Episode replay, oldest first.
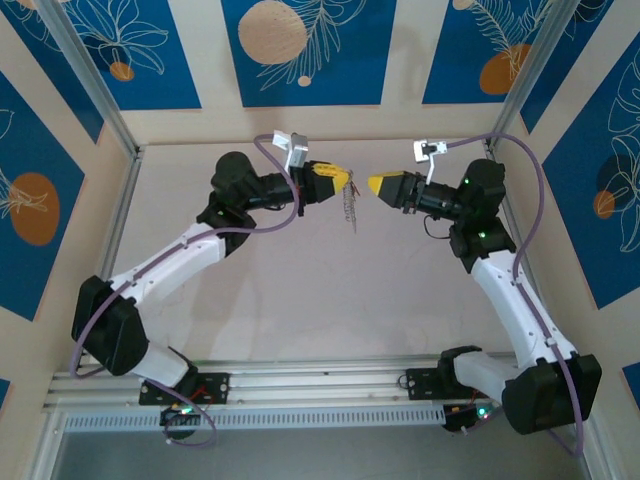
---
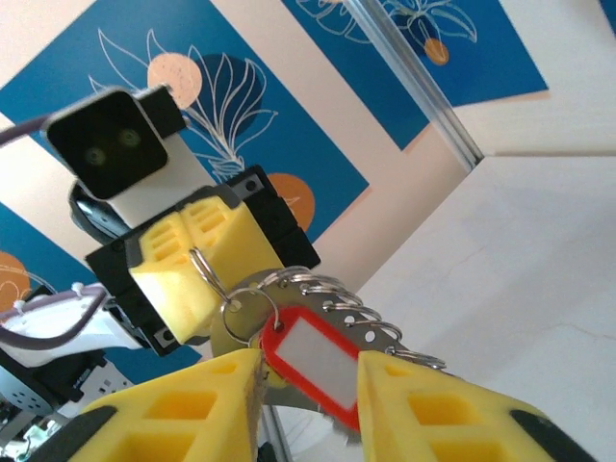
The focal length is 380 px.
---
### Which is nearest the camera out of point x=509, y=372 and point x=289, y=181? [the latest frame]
point x=509, y=372

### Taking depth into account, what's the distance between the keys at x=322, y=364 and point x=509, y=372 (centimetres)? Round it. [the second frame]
45 cm

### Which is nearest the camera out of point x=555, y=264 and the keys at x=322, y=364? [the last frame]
the keys at x=322, y=364

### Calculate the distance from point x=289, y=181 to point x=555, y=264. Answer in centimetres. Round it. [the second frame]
51 cm

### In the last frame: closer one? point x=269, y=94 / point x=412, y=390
point x=412, y=390

